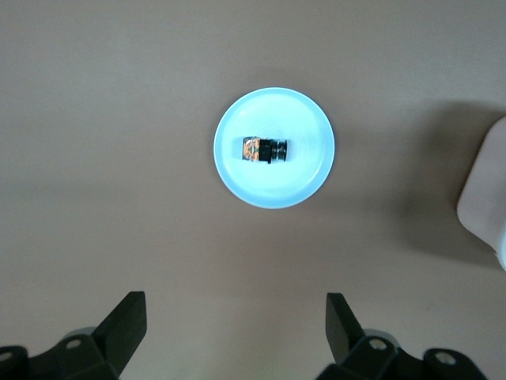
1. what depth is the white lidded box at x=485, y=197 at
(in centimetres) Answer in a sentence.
Seen from the camera, the white lidded box at x=485, y=197 lies at a depth of 42.9 cm.
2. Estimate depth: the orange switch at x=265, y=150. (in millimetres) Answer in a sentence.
The estimated depth of the orange switch at x=265, y=150 from the camera is 460 mm.
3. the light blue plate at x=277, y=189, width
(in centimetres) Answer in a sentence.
The real-world width of the light blue plate at x=277, y=189 is close to 18.7 cm.
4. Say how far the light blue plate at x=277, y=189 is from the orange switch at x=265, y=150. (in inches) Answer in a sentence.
The direct distance between the light blue plate at x=277, y=189 and the orange switch at x=265, y=150 works out to 3.0 in.
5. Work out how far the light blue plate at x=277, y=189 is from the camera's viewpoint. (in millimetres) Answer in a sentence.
The camera is separated from the light blue plate at x=277, y=189 by 501 mm.
